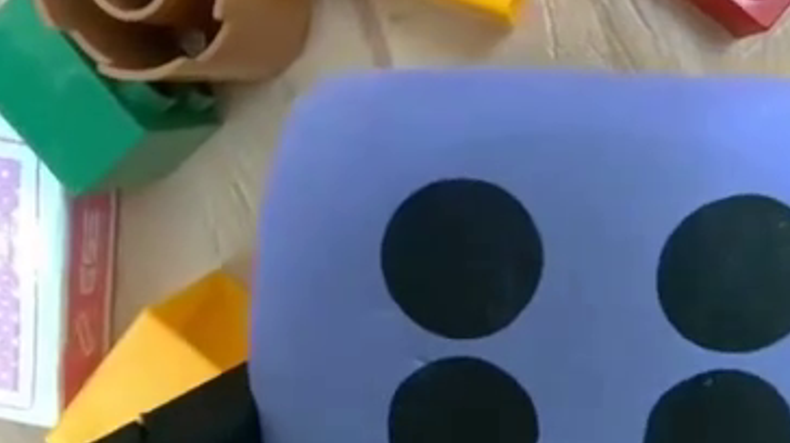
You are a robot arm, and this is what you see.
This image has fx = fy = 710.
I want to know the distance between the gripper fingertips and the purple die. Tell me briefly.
roughly 3.7 cm
